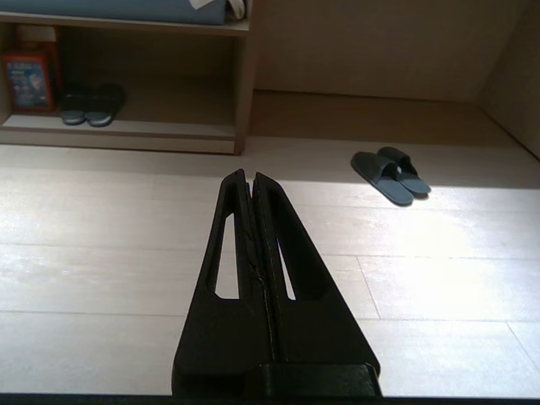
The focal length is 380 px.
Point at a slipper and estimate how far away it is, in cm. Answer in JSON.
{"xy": [373, 166], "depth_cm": 128.2}
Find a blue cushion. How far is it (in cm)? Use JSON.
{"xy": [140, 9], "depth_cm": 104.3}
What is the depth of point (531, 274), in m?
1.022
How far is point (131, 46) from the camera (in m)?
1.556
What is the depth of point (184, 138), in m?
1.288
